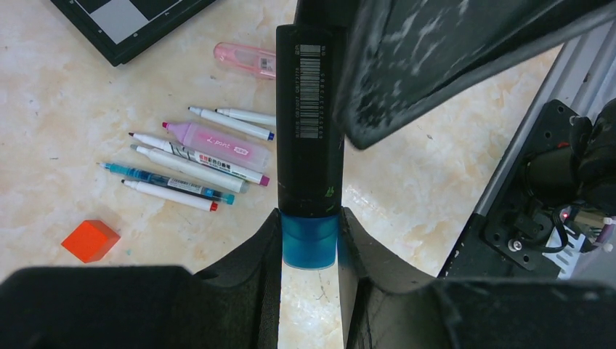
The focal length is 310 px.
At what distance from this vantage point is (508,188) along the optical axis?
344 millimetres

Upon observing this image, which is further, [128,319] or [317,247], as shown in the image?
[317,247]

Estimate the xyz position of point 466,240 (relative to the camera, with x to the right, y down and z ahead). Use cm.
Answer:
(16.3, 7.0, 33.2)

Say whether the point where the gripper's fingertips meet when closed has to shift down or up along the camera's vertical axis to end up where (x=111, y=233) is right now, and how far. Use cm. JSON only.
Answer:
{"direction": "down", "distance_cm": 3.1}

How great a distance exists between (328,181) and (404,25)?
72mm

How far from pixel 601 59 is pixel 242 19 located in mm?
455

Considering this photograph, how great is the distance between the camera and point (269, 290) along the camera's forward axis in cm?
7.9

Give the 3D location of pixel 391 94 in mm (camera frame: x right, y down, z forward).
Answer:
(17, -18, 69)

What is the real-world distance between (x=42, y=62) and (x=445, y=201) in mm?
415

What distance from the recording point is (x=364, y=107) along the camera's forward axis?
70mm

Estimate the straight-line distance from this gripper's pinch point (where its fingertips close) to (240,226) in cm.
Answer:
16.3

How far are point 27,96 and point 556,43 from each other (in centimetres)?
37.6

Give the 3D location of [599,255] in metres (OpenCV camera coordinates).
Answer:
(0.328, 0.093, 0.355)

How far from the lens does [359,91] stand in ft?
0.221

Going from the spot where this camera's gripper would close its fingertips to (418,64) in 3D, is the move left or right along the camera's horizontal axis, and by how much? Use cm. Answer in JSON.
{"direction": "right", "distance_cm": 2.2}

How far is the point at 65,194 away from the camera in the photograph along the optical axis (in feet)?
0.891

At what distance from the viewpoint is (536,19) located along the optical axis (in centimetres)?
6.5

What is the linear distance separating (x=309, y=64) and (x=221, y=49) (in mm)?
211

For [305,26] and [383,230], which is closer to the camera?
[305,26]

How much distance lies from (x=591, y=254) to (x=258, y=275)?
17.30 inches

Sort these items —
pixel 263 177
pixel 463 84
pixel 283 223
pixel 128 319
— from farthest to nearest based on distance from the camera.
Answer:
pixel 263 177, pixel 283 223, pixel 463 84, pixel 128 319

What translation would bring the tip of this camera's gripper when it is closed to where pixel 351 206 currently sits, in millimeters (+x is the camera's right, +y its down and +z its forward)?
(38, 13, 168)

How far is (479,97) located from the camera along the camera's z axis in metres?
0.365

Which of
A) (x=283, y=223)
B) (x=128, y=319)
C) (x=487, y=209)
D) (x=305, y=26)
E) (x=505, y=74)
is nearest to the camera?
(x=128, y=319)

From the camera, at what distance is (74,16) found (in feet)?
0.904

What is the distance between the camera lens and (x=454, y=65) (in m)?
0.068

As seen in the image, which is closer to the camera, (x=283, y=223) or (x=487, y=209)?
(x=283, y=223)
